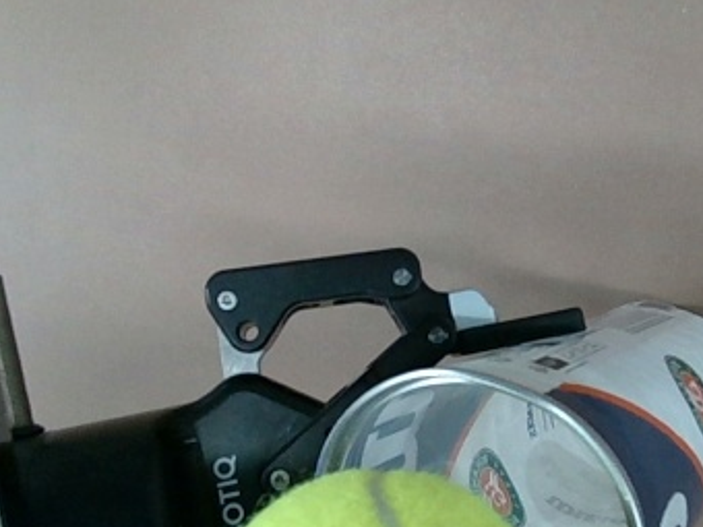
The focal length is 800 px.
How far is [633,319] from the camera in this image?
251 millimetres

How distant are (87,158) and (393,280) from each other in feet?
1.309

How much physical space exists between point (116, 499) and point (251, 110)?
0.310m

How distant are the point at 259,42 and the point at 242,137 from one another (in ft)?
0.178

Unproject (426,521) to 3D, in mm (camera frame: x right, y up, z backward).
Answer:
(12, -42, -126)

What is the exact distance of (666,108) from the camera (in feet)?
1.077

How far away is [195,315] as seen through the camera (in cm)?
52.1

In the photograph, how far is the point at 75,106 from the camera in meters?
0.569

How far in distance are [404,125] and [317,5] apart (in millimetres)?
84

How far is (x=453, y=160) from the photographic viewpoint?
39.4 cm

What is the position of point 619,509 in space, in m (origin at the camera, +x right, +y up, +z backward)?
(0.059, -0.054, -0.167)

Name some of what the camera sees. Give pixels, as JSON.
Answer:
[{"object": "clear ball can", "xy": [615, 432]}]

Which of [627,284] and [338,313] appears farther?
[338,313]

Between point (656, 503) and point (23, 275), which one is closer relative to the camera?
point (656, 503)

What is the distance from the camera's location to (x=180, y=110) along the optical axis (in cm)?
50.7

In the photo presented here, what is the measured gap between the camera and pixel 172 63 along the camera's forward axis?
0.506 metres

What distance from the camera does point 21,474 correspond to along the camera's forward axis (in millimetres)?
195

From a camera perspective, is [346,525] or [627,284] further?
[627,284]
